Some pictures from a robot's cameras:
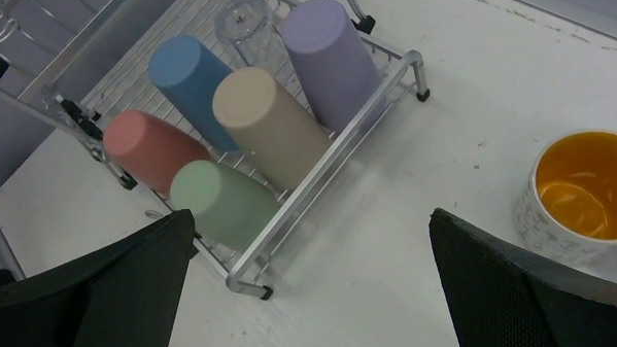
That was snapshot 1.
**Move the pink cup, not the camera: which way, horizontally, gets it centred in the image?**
Right

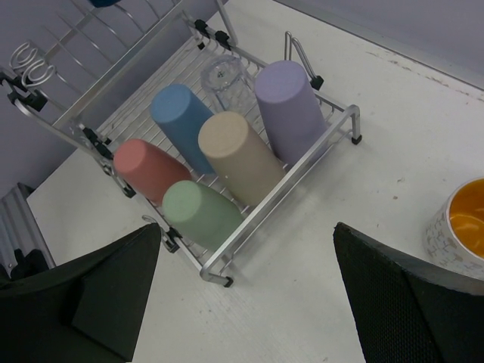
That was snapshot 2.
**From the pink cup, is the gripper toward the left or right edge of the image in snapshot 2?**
Right

